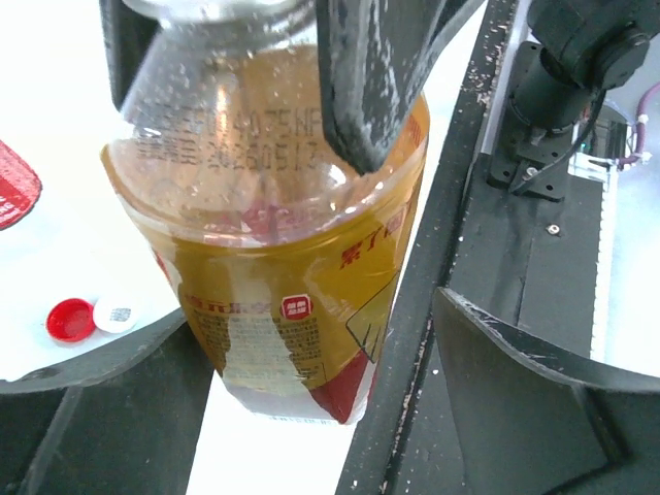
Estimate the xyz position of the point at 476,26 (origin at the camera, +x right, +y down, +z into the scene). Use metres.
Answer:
(0.171, -0.267, 0.475)

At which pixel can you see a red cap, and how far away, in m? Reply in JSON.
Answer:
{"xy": [71, 321], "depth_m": 0.302}

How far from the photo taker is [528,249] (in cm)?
34.4

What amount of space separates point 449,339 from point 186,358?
0.079 m

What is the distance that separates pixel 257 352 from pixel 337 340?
0.020 meters

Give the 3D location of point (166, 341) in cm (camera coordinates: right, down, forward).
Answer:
(-4.0, 2.2, 9.7)

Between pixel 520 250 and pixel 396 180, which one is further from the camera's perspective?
pixel 520 250

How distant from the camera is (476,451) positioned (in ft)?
0.339

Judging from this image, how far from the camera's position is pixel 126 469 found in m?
0.078

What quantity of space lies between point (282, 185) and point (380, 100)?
2.1 centimetres

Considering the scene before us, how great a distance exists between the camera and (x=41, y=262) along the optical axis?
1.062 ft

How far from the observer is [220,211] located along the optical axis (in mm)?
70

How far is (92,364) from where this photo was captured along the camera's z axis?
8.1 centimetres

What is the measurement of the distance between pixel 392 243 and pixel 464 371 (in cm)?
5.2

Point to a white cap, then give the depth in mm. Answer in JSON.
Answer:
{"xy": [119, 312], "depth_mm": 309}

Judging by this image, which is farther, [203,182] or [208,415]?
[208,415]

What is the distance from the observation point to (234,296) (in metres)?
0.081

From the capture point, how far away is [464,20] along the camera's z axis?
81mm

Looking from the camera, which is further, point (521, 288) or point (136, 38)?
point (521, 288)
